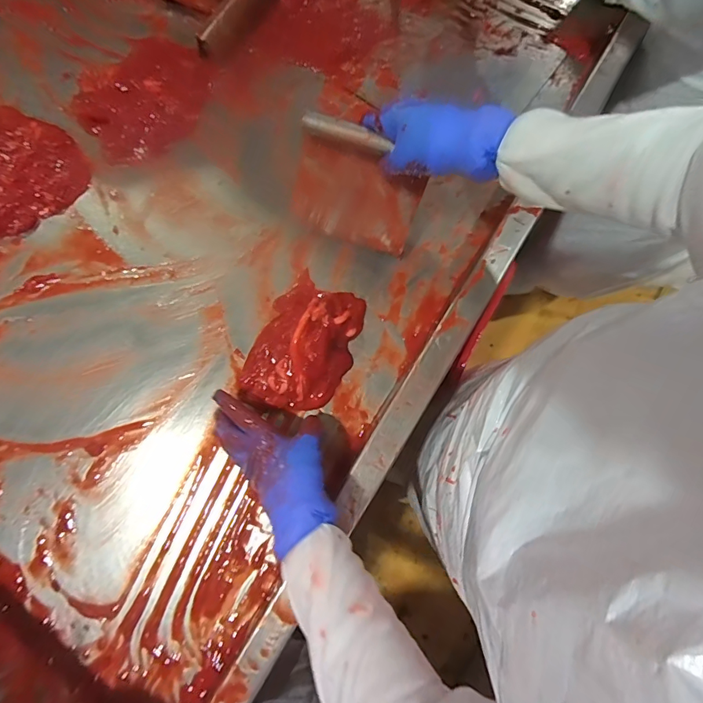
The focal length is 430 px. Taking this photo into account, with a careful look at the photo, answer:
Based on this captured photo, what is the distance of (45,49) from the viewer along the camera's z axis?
25.40 inches

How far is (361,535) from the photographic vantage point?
126.9 centimetres

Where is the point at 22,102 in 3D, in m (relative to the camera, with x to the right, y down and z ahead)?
(-0.485, -0.367, 0.627)

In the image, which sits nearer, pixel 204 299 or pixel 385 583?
pixel 204 299

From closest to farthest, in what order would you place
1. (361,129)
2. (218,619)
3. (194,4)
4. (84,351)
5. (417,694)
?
(417,694), (361,129), (218,619), (84,351), (194,4)

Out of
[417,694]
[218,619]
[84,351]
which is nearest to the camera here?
[417,694]

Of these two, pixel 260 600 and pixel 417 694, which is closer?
pixel 417 694

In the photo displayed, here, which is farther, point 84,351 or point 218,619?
point 84,351

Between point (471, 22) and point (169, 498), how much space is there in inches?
32.08

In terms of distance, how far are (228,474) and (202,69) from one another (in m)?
0.582

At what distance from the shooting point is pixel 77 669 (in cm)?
48.4

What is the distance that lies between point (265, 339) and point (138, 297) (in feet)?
0.613

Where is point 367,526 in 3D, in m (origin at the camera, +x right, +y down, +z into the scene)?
(0.047, 0.512, 1.250)

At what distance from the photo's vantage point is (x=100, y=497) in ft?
1.707

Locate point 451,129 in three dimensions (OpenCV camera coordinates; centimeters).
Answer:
(9.1, -20.0, 38.4)

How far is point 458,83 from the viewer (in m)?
0.682

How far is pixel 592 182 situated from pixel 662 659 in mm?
358

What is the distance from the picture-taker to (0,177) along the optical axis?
58.0 cm

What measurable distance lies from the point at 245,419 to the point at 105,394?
213mm

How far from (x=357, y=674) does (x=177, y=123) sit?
69.4cm

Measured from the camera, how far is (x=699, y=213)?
11.81 inches

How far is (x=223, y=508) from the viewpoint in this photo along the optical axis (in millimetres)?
516

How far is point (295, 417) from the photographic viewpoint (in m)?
0.536
